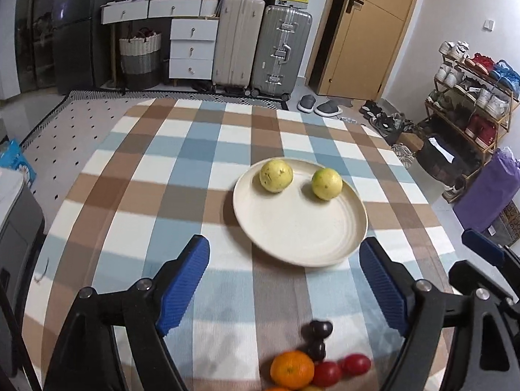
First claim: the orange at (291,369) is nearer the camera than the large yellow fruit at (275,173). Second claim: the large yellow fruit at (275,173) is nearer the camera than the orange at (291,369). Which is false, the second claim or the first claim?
The second claim.
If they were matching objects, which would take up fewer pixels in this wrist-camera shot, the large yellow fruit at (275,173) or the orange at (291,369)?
The large yellow fruit.
